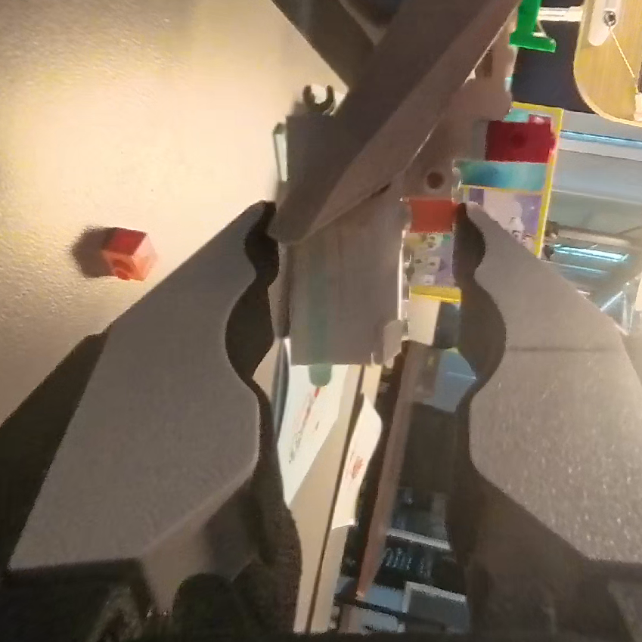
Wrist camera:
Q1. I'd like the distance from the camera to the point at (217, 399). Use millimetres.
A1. Somewhere near 85 mm.

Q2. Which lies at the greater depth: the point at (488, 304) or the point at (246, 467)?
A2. The point at (488, 304).

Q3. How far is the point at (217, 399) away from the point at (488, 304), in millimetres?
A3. About 46 mm.

